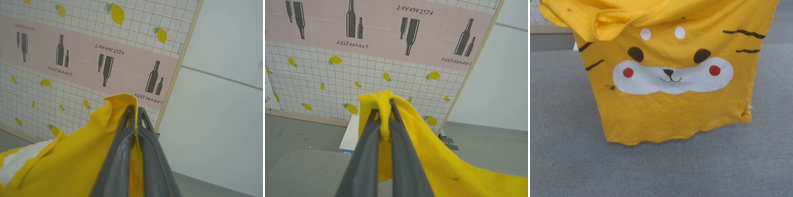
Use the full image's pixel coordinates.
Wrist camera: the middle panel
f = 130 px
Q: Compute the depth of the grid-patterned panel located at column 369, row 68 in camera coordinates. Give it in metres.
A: 0.779 metres
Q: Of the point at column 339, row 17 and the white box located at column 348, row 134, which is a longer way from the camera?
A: The white box located at column 348, row 134
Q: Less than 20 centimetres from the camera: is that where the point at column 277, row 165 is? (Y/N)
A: N
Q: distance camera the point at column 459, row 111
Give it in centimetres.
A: 123.5 centimetres
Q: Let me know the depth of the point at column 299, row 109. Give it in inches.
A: 36.4 inches
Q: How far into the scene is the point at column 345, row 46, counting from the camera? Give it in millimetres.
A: 698 millimetres
